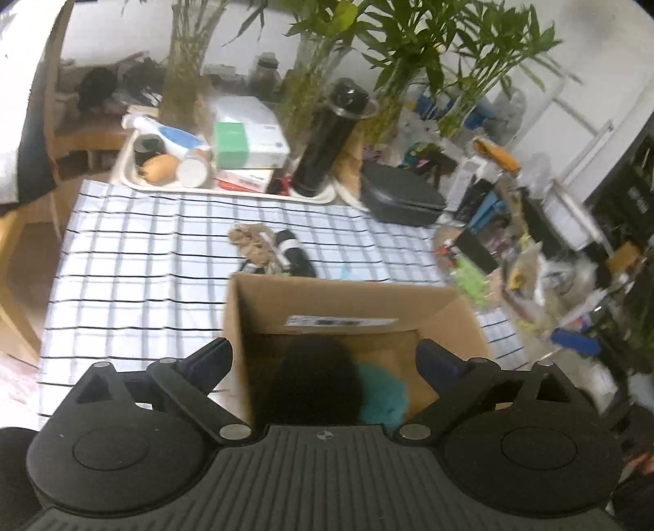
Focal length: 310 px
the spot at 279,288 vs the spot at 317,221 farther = The spot at 317,221.
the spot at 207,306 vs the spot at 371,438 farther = The spot at 207,306.
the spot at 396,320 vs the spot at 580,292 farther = The spot at 580,292.
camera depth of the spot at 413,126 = 0.775 m.
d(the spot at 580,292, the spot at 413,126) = 0.812 m.
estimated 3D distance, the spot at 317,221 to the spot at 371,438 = 0.524 m.
